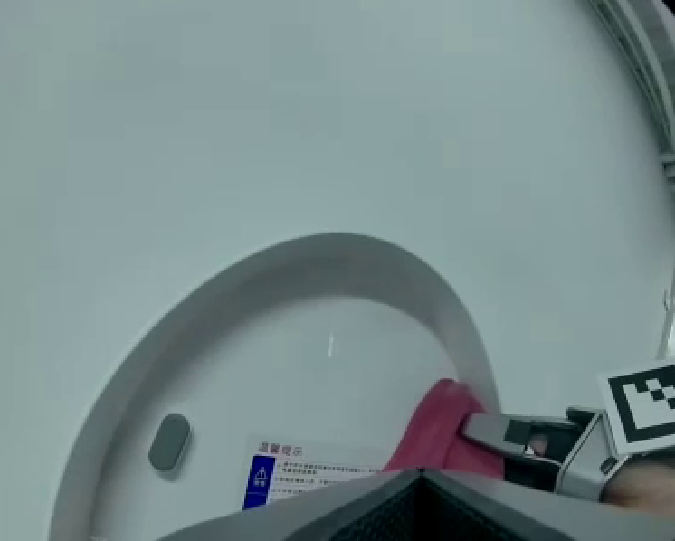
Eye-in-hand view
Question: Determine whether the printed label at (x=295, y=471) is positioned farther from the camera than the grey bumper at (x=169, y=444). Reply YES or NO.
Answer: YES.

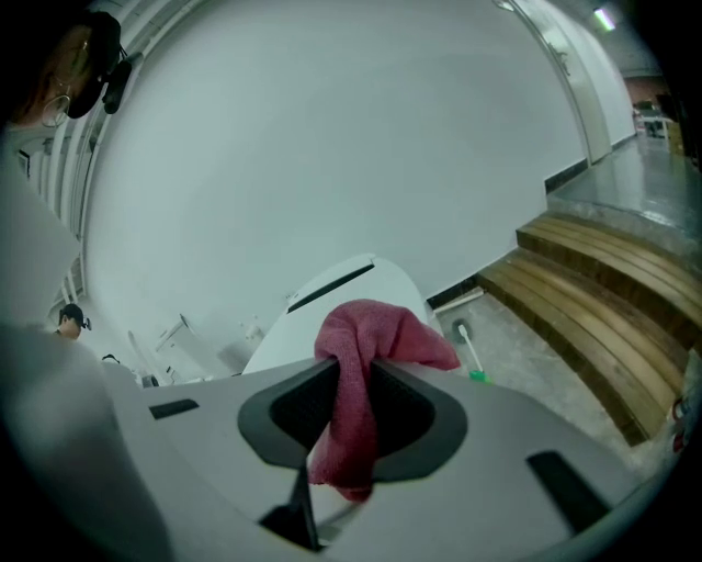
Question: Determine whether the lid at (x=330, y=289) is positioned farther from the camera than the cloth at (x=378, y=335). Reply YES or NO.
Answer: YES.

